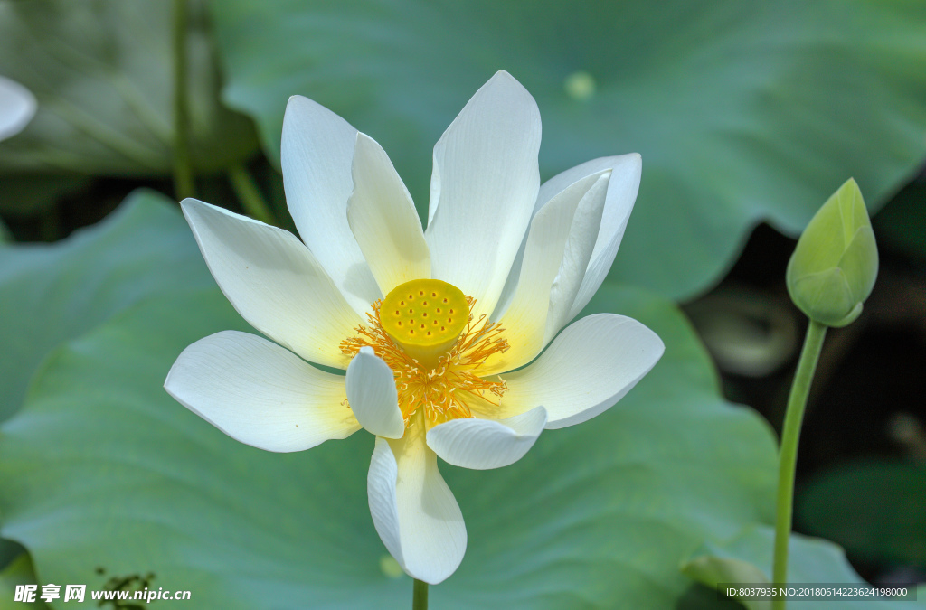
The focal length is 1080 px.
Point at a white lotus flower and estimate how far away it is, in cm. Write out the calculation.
Location: (420, 309)
Endpoints: (198, 413), (631, 205)
Span in pixels = √((631 - 198)² + (413 - 205)²) = 480 px
Actual span ≈ 16.7 cm
Distance = focal length × actual span / span in pixels = 1080 × 16.7 / 480 = 37.6 cm
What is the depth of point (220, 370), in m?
0.343
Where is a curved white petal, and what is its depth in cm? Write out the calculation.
Location: (485, 190)
Endpoints: (475, 315), (505, 73)
Span in pixels = √((505 - 475)² + (315 - 73)²) = 244 px
Actual span ≈ 8.8 cm
Distance = focal length × actual span / span in pixels = 1080 × 8.8 / 244 = 39.0 cm
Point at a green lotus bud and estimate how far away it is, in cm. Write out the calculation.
Location: (836, 259)
Endpoints: (822, 322), (850, 178)
Span in pixels = √((850 - 822)² + (322 - 178)²) = 147 px
Actual span ≈ 5.0 cm
Distance = focal length × actual span / span in pixels = 1080 × 5.0 / 147 = 36.7 cm
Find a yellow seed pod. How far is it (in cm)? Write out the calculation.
Location: (425, 318)
Endpoints: (380, 316), (468, 319)
Span in pixels = √((468 - 380)² + (319 - 316)²) = 88 px
Actual span ≈ 3.1 cm
Distance = focal length × actual span / span in pixels = 1080 × 3.1 / 88 = 38.0 cm
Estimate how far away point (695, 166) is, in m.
0.586
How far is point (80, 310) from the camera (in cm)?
56.2
